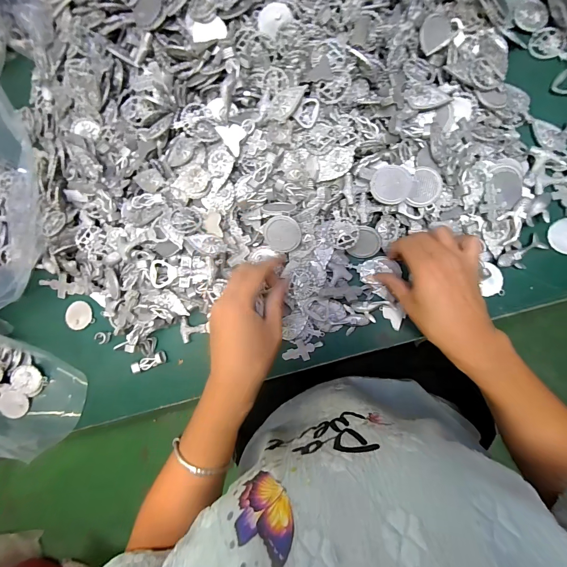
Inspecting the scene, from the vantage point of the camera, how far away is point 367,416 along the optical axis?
0.853ft

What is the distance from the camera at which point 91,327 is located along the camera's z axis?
418mm

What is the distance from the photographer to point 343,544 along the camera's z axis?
17.2 cm

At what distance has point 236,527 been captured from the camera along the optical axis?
192 millimetres

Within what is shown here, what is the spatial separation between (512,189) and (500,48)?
0.15 m

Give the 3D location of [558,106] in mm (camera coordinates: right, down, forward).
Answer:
(298, -192, 344)

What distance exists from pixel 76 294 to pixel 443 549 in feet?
1.51

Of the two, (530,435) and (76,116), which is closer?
(530,435)

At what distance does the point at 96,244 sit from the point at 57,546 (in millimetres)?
1428

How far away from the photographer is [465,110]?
12.95 inches

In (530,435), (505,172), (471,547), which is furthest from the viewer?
(505,172)

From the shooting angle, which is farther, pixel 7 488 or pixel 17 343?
pixel 7 488

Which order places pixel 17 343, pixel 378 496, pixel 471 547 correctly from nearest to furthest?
pixel 471 547
pixel 378 496
pixel 17 343

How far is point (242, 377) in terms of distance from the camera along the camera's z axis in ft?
0.88

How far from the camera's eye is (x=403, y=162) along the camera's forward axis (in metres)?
0.32

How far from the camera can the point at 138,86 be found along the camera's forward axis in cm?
37.1

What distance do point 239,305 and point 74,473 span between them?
139.1cm

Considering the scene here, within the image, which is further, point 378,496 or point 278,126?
point 278,126

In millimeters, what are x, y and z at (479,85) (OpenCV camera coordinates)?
(202, -204, 327)

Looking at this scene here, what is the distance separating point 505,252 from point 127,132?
0.44 m

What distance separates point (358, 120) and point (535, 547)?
1.155ft

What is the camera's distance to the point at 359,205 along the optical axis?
337 mm

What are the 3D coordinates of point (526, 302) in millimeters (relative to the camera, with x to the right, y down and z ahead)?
(258, 20, 337)
